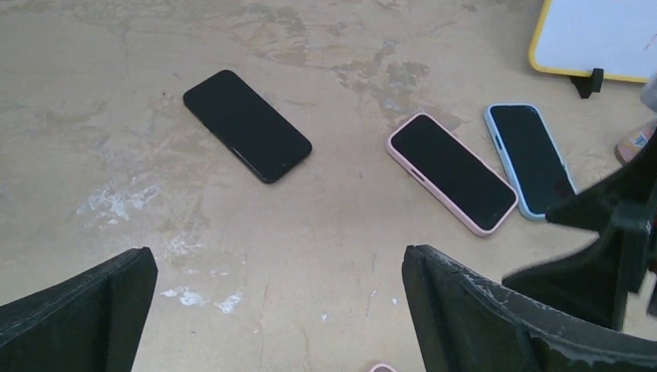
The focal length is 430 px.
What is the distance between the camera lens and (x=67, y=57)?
462mm

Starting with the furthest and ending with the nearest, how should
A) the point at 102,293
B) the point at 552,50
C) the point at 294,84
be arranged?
the point at 552,50 > the point at 294,84 > the point at 102,293

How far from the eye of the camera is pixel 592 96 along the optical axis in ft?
1.970

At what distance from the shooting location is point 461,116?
539 mm

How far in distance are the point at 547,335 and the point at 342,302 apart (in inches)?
13.54

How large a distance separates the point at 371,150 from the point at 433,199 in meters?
0.087

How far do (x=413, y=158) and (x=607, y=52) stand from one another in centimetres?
31.6

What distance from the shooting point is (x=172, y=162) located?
43.3 cm

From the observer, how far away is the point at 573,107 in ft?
1.918

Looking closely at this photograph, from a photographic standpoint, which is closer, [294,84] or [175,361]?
[175,361]

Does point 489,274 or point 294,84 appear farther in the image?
point 294,84

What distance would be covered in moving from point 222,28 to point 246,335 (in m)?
0.366

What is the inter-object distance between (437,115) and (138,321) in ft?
1.518

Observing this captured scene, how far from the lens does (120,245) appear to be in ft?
1.267

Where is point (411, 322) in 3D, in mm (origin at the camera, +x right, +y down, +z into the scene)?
(78, 129, 411)

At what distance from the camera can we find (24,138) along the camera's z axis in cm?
41.1

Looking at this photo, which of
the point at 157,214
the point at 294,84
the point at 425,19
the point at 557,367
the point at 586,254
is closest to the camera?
the point at 557,367

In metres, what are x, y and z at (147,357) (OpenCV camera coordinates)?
(-0.153, 0.144, 0.351)

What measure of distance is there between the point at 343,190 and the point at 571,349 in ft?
1.294

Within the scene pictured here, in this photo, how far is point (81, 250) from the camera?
0.377 meters

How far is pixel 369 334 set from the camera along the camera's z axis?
399 millimetres

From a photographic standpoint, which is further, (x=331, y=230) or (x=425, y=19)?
(x=425, y=19)

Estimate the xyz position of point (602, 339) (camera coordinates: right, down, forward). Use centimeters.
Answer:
(4.4, 2.5, 7.1)
